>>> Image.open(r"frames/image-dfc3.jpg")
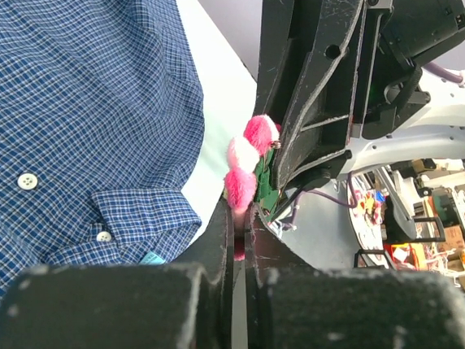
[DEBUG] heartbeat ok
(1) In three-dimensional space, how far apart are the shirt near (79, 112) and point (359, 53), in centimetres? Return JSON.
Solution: {"result_cm": 25.0}
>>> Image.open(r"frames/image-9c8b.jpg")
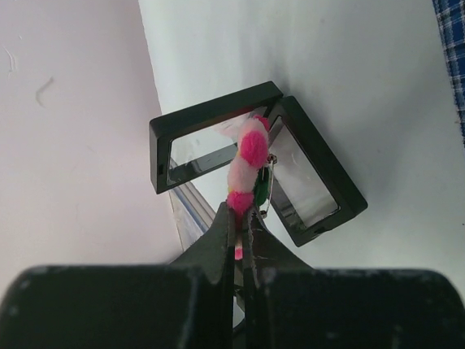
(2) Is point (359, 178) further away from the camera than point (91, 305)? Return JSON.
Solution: {"result": true}
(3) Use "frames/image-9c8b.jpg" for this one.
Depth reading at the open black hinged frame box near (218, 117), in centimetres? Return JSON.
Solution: {"result_cm": 15.6}
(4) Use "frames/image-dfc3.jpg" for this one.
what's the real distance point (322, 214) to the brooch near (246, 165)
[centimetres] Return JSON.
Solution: {"result_cm": 59.5}
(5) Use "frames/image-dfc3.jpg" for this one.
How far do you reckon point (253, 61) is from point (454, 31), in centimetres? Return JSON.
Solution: {"result_cm": 49.5}
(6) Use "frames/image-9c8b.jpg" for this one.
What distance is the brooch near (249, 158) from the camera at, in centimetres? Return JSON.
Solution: {"result_cm": 13.7}
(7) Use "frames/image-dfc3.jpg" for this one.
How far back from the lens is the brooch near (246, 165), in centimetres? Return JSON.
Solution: {"result_cm": 13.1}
